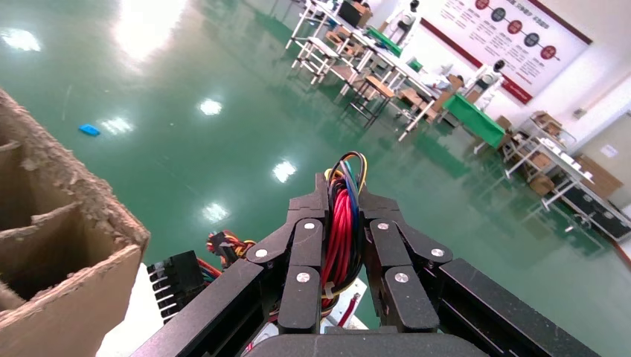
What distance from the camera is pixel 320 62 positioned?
4398 millimetres

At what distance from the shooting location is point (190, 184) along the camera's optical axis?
1.785 m

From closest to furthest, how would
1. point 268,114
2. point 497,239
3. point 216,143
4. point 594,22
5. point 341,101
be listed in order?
1. point 216,143
2. point 268,114
3. point 497,239
4. point 341,101
5. point 594,22

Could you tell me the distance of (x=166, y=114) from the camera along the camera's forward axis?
6.789 feet

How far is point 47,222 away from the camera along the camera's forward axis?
301 mm

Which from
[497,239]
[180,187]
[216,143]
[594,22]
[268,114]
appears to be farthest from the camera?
[594,22]

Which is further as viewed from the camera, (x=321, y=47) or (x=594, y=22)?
(x=594, y=22)

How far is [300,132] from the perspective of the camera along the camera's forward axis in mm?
2951

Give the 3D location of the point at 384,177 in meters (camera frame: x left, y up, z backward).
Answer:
(-0.666, 0.045, -3.250)

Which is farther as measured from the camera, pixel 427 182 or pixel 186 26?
pixel 427 182

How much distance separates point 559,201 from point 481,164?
1739mm

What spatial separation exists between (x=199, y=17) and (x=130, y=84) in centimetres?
180.7

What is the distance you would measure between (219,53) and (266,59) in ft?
2.302

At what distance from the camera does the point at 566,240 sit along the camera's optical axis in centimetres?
451.5

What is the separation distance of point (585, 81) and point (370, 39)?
167.20 inches

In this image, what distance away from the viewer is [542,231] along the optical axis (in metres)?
4.337

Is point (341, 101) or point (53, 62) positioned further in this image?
point (341, 101)

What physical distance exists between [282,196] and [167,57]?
1481 mm

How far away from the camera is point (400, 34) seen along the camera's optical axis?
6.090m

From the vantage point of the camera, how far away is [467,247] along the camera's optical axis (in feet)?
9.958

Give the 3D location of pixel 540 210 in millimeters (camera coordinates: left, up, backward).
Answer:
(-3439, -436, -4964)

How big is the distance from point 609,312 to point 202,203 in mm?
4480

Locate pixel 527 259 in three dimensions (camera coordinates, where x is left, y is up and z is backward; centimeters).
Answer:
(-231.0, -86.1, -354.7)
